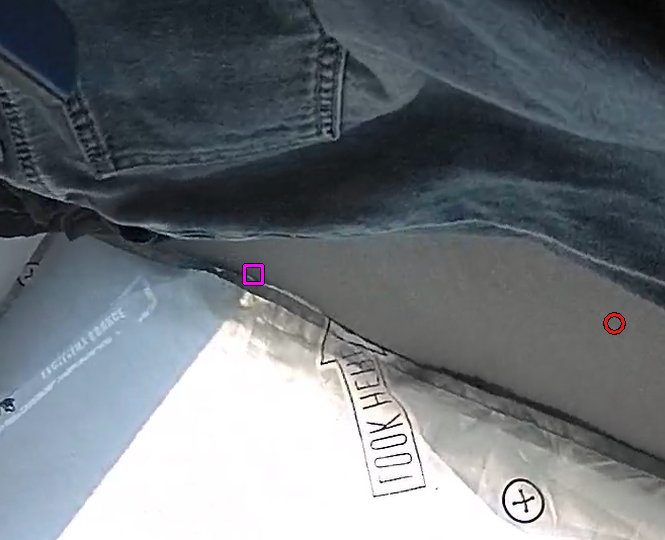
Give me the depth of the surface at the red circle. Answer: 13 inches.
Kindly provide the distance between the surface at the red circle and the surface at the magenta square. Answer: 12 inches.
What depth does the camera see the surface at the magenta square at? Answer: 22 inches.
